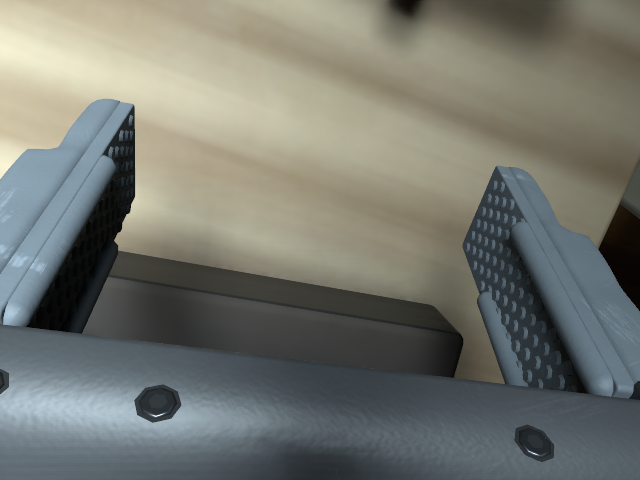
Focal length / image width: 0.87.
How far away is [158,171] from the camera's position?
23.2 centimetres

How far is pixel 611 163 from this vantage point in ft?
0.838

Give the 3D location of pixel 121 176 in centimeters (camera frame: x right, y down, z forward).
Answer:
(-4.8, -1.5, 13.6)

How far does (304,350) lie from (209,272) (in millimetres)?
52

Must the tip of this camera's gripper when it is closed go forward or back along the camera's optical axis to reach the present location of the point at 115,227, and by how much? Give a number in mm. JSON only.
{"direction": "back", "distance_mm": 18}

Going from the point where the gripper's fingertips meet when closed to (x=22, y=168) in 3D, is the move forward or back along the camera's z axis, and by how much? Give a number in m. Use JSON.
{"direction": "back", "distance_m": 0.047}

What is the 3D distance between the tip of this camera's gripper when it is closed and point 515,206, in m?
0.053

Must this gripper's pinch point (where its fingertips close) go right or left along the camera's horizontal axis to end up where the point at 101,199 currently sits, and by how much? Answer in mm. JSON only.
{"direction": "left", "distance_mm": 45}

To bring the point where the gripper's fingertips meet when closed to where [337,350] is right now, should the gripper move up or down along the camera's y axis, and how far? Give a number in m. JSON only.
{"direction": "down", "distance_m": 0.059}

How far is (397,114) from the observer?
9.39 inches

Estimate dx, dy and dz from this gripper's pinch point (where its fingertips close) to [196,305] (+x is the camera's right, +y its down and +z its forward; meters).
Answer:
(-0.044, 0.040, 0.053)

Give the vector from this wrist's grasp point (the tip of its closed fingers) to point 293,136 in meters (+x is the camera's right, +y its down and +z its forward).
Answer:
(-0.009, -0.027, 0.083)

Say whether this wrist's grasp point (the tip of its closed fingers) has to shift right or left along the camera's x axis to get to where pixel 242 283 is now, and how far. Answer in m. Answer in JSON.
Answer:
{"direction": "left", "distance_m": 0.029}

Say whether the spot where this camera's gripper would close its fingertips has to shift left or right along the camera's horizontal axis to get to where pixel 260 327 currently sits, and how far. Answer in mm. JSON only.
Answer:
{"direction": "left", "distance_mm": 21}

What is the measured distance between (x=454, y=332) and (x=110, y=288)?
0.133 m

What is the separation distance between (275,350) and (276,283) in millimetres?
33

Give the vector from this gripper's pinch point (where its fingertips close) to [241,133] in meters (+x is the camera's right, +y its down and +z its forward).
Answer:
(-0.031, -0.028, 0.080)

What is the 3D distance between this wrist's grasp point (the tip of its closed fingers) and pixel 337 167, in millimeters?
90

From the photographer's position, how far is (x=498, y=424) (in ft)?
0.218

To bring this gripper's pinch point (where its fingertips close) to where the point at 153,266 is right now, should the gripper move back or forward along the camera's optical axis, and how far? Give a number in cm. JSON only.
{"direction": "forward", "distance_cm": 7.0}
